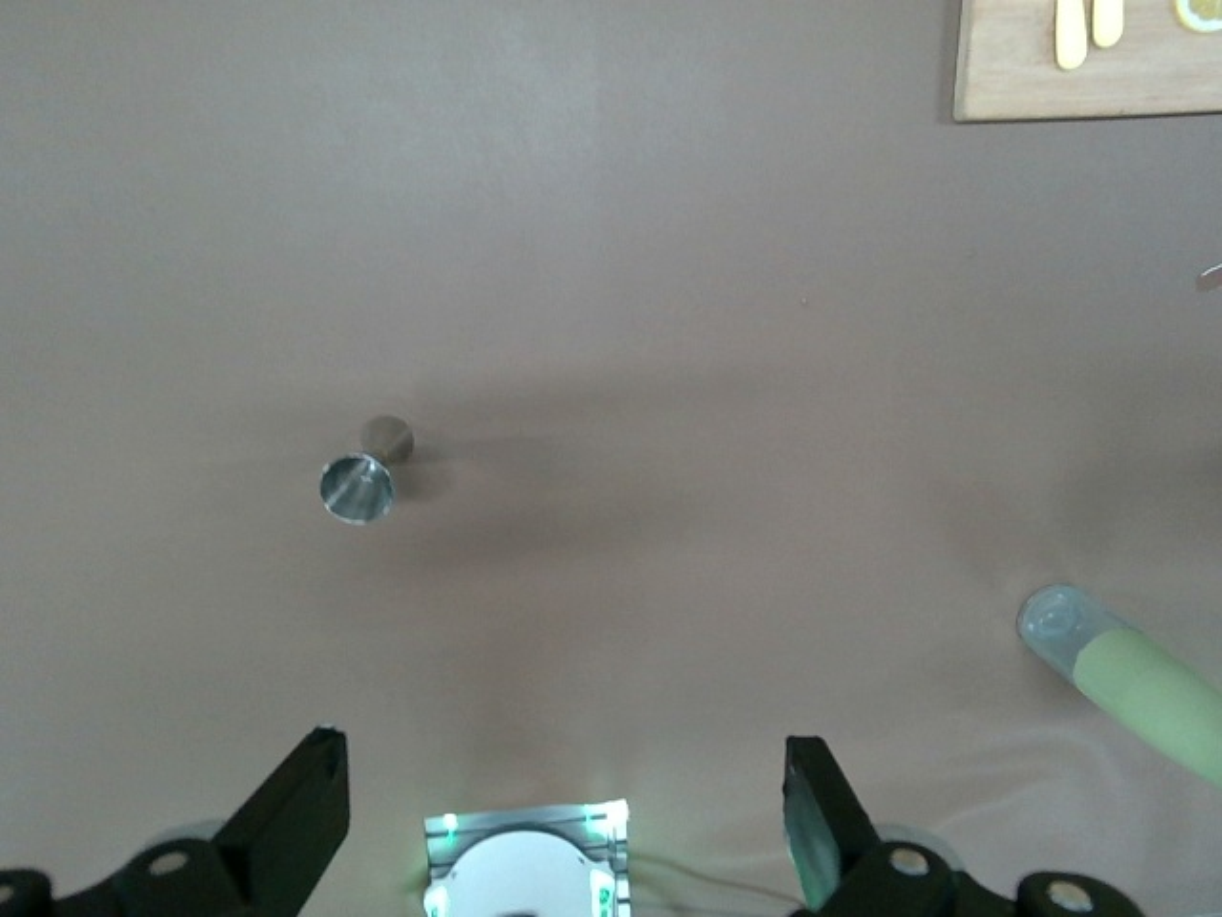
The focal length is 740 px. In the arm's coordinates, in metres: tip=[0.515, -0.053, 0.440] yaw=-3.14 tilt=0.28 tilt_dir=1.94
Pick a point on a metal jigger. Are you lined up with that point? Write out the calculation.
Metal jigger: pixel (359, 480)
Going straight down, the gripper lands at: (544, 353)
Error right in the picture ~ -0.125 m
Error up in the picture ~ -0.057 m
Picture right, in the arm's axes = (cos(yaw), sin(yaw)) = (cos(-3.14), sin(-3.14)) = (-1.000, -0.002)
Picture up, in the arm's axes = (-sin(yaw), cos(yaw)) = (0.002, -1.000)
Move = error right * picture right + error up * picture up = -0.125 * (-1.000, -0.002) + (-0.057) * (0.002, -1.000) = (0.125, 0.057) m
Goal = tip + move = (0.515, -0.053) + (0.125, 0.057) = (0.640, 0.004) m
Distance to move = sqrt(0.125**2 + 0.057**2) = 0.137 m
Lined up (within 0.02 m)? 0.137 >= 0.02, so no
